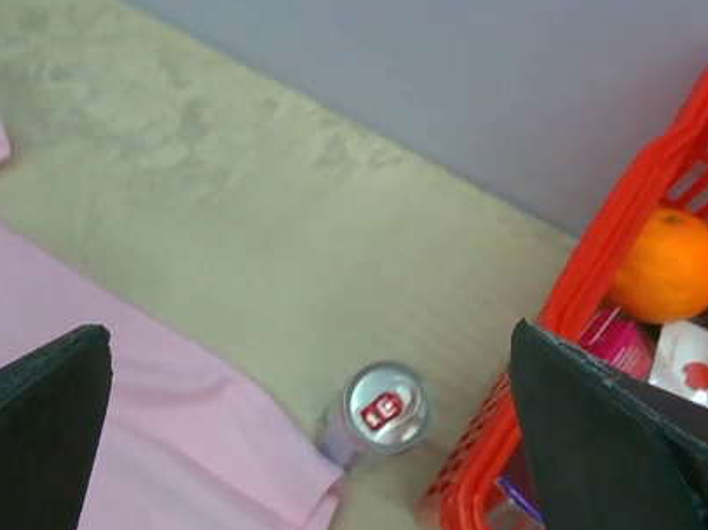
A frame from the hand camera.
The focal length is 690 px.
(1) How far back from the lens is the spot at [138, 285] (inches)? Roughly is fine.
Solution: Its depth is about 20 inches.
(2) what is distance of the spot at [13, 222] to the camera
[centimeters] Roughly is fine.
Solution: Somewhere near 52 centimeters.
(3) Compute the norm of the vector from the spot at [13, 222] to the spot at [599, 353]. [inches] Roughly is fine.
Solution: My estimate is 17 inches.
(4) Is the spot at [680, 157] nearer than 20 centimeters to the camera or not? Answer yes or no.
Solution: no
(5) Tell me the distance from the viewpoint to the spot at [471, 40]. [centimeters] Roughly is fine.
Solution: It's roughly 47 centimeters from the lens.
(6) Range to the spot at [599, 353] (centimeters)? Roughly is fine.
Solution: The spot at [599, 353] sits about 47 centimeters away.
